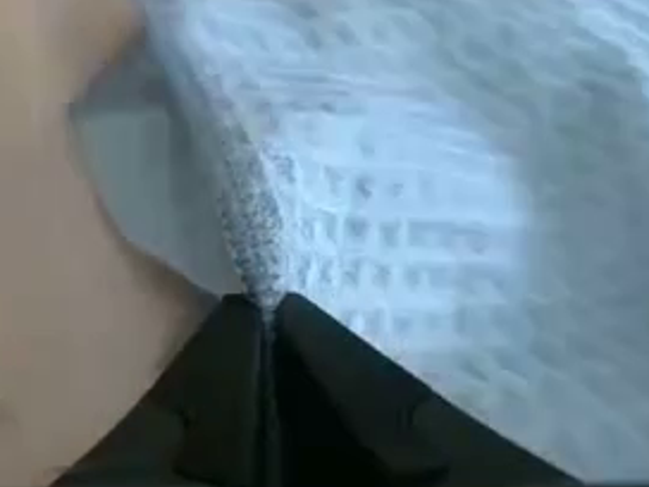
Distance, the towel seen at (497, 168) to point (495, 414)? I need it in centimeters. Around 5.6 centimetres.
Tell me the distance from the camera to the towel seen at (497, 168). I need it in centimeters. Around 19.0 centimetres.
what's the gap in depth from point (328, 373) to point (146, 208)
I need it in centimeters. Around 9.5 centimetres.
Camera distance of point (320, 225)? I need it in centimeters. Around 16.2 centimetres.
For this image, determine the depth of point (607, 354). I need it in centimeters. Around 18.6 centimetres.
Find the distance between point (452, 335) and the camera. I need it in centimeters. Around 17.6 centimetres.
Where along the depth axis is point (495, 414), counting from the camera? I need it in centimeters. Around 17.5 centimetres.
